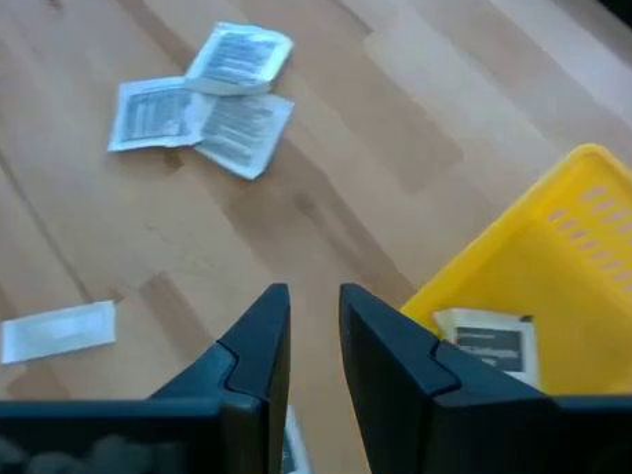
Q: Which one's further back, the spot at pixel 580,139 or the spot at pixel 547,389?
A: the spot at pixel 580,139
Q: Tell me the distance between the camera and the spot at pixel 135,123.
A: 0.257 metres
Q: Guess how far the spot at pixel 438,145 is from the lens.
A: 0.266 metres
Q: Camera distance of the spot at pixel 135,160?
A: 0.255 metres
Q: Estimate the distance from the camera to the spot at pixel 331,284.
A: 0.242 metres
Q: Guess how far the spot at pixel 353,269 is from the lens.
A: 0.245 metres
Q: How distant is the spot at pixel 135,160 from the spot at pixel 438,145?
A: 0.177 metres
